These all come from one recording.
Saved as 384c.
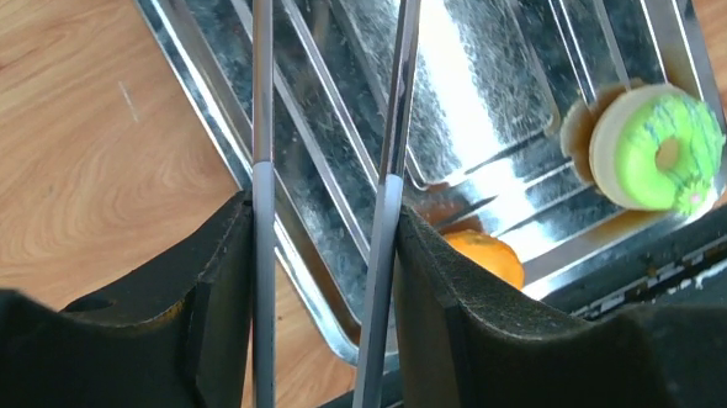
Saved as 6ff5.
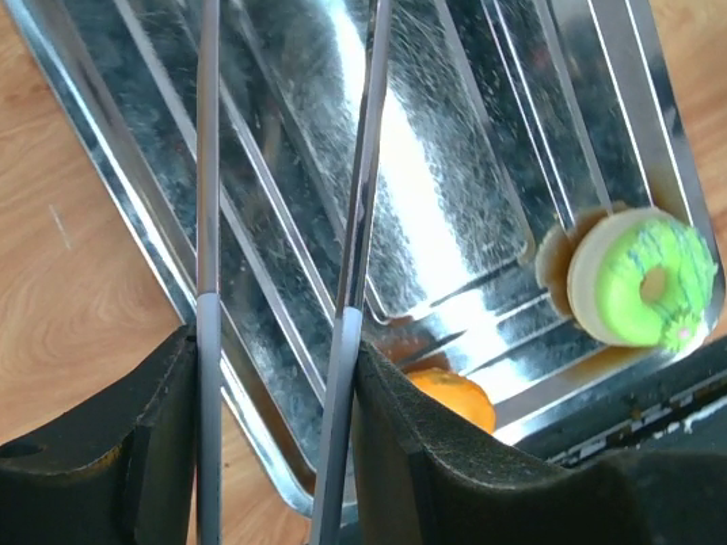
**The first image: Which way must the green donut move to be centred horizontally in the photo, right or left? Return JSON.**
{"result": "left"}

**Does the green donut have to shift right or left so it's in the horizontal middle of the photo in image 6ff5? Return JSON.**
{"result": "left"}

